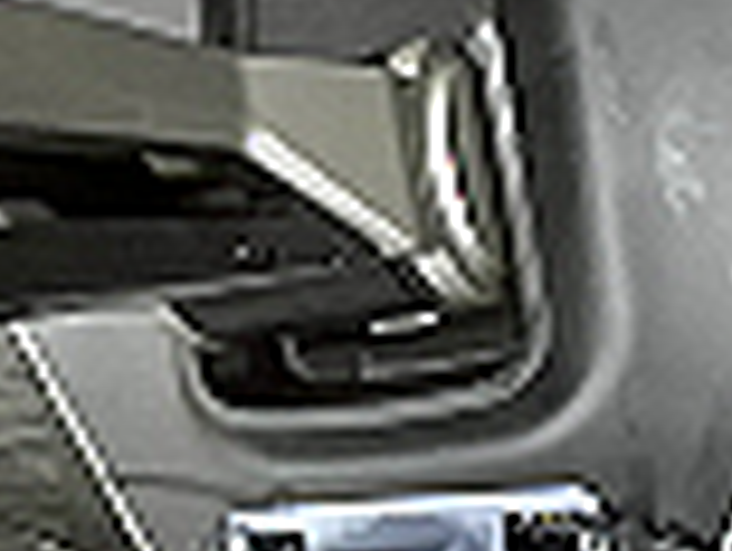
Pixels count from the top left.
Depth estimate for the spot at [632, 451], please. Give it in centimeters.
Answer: Somewhere near 38.1 cm.
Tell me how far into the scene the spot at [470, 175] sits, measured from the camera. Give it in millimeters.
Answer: It's roughly 369 mm from the lens.
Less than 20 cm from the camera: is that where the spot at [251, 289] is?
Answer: No.
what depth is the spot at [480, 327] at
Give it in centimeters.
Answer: 46.4 cm or so.
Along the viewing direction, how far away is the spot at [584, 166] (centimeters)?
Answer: Its depth is about 39.1 cm.
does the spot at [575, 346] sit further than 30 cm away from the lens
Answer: Yes.
